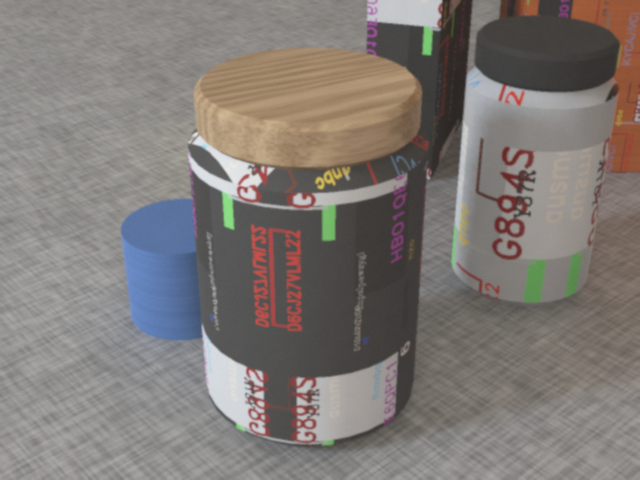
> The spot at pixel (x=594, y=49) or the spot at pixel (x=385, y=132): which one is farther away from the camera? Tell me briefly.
The spot at pixel (x=594, y=49).
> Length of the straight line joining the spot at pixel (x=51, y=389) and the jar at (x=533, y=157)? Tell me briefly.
I get 0.207 m.
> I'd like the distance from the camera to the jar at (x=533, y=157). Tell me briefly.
Close to 0.357 m.
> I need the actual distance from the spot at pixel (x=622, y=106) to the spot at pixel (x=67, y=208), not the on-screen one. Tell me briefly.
0.302 m or so.
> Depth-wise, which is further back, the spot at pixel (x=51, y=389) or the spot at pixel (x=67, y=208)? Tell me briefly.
The farther one is the spot at pixel (x=67, y=208).
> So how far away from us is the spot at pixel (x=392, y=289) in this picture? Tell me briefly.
It's roughly 0.294 m from the lens.
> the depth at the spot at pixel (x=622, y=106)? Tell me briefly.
Close to 0.494 m.
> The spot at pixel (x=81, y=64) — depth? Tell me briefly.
Maybe 0.678 m.
